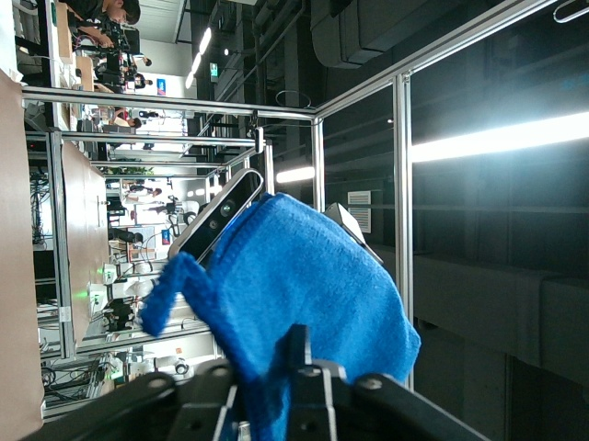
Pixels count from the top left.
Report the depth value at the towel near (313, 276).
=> 168mm
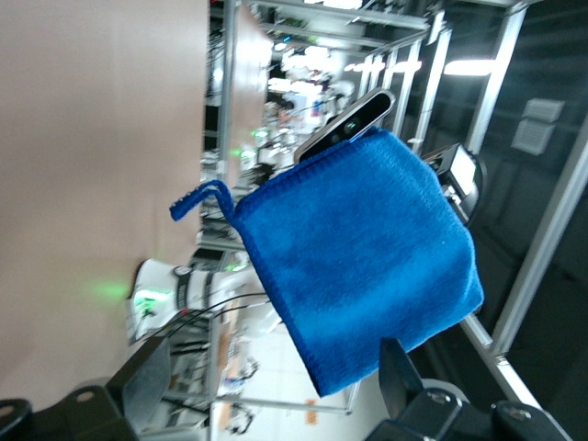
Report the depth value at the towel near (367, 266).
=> 184mm
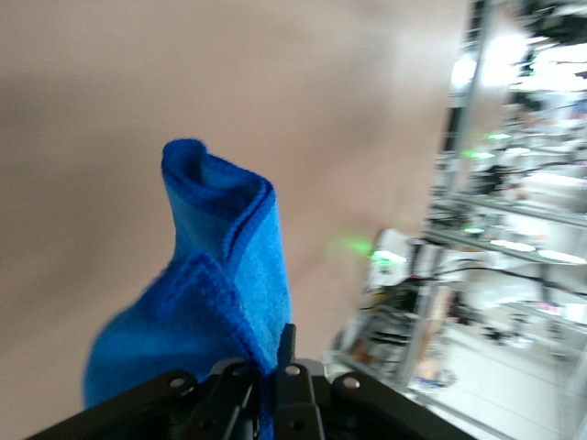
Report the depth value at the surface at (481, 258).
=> 1091mm
